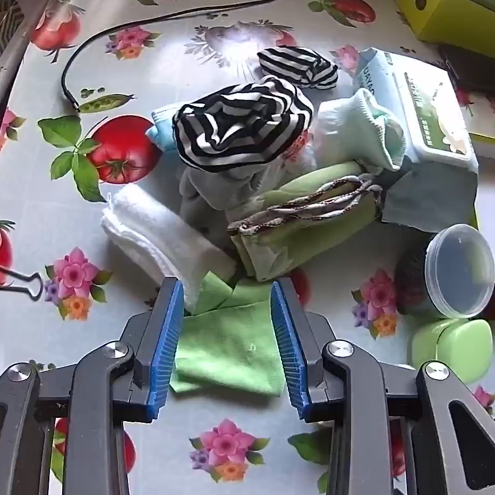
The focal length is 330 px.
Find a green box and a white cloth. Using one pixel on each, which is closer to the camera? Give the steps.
Green box: at (440, 14), depth ≈ 30.2 cm
White cloth: at (145, 230), depth ≈ 22.6 cm
Compare the depths: 22.6 < 30.2
Closer to the camera: white cloth
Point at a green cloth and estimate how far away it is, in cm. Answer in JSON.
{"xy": [227, 343], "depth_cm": 21.6}
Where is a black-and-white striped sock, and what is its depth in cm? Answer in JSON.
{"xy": [301, 67], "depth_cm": 27.7}
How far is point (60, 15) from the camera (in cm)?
28.9
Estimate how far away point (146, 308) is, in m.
0.230
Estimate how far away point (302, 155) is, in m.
0.252
